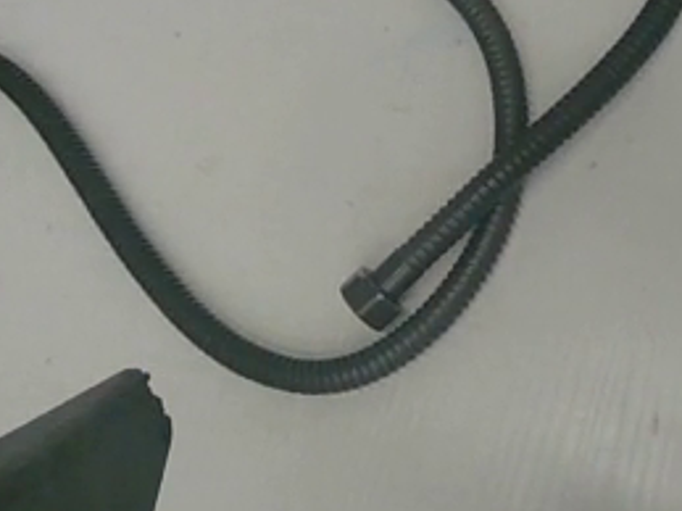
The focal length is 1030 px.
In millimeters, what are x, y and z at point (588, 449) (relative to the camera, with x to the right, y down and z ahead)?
(89, 69, 360)

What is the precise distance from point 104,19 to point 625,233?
0.254 metres

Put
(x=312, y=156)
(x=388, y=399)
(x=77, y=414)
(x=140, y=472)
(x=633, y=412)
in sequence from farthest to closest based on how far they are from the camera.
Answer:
1. (x=312, y=156)
2. (x=388, y=399)
3. (x=633, y=412)
4. (x=140, y=472)
5. (x=77, y=414)

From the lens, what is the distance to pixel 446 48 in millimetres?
415

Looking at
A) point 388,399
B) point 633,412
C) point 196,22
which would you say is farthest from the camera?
point 196,22

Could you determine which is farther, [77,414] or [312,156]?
[312,156]

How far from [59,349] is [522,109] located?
216 millimetres

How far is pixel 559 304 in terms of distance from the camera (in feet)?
1.231

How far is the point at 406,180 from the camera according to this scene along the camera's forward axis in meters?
0.408

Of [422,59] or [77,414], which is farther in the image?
[422,59]

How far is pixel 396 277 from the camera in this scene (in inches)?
15.04

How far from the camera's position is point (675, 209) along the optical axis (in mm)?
368

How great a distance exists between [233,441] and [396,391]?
0.226ft

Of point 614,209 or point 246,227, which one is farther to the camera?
point 246,227

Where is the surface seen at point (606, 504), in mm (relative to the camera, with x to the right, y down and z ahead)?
(94, 88, 353)

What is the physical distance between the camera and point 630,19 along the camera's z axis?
1.282 feet

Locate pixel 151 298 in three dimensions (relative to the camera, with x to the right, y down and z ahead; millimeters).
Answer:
(-75, 18, 427)

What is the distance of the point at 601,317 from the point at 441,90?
0.113 metres

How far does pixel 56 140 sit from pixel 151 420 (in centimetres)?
32.8

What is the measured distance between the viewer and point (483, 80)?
0.407m

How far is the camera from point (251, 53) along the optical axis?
446 mm

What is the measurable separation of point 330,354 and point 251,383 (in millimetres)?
34

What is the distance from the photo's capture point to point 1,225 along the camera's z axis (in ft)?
1.540
